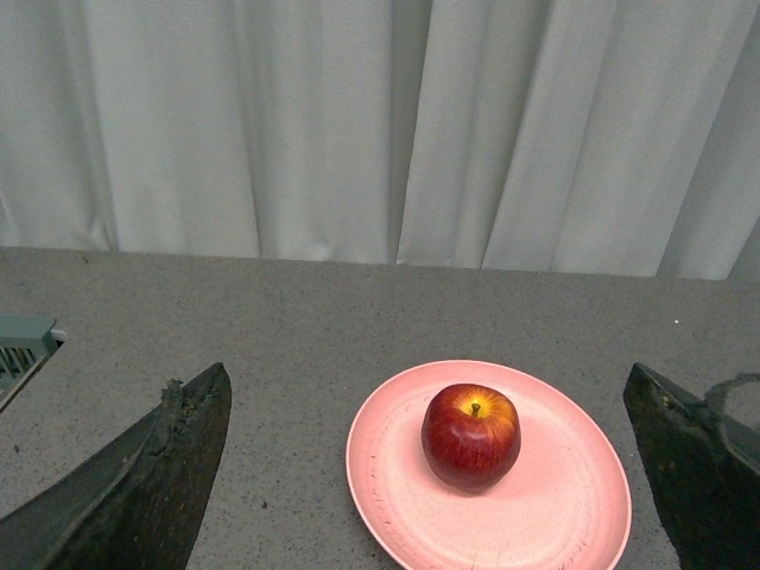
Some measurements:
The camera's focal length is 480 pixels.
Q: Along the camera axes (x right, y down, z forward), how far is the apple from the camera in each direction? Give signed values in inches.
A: (2.7, 3.9, 14.0)
